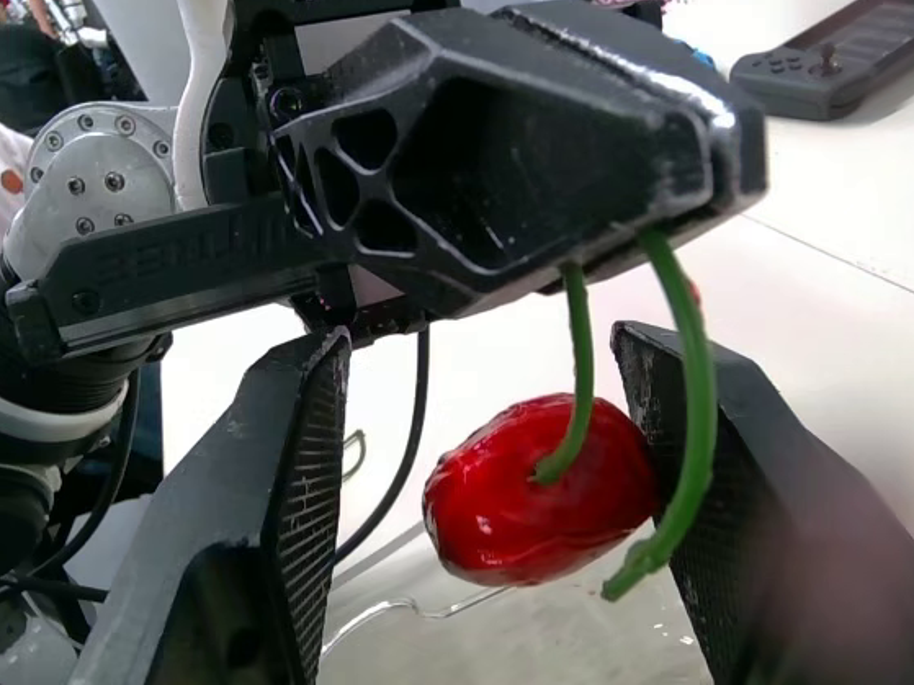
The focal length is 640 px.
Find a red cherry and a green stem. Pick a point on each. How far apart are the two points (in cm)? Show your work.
Red cherry: at (532, 491), depth ~ 7.6 cm
Green stem: at (582, 360), depth ~ 7.5 cm
Gap in the image plane ~ 1.7 cm
Depth gap = 7.6 - 7.5 = 0.1 cm
Distance = sqrt(gap in the image plane**2 + depth gap**2) = sqrt(1.7**2 + 0.1**2) = 1.7 cm
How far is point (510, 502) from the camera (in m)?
0.076
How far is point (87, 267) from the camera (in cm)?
10.7
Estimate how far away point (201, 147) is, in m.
0.123
